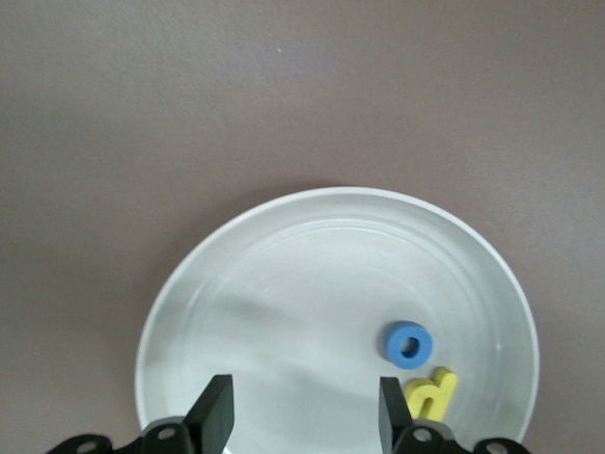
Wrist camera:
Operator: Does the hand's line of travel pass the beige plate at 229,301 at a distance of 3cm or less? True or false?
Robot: false
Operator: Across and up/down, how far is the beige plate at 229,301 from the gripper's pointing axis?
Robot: left: 4.1cm and up: 3.0cm
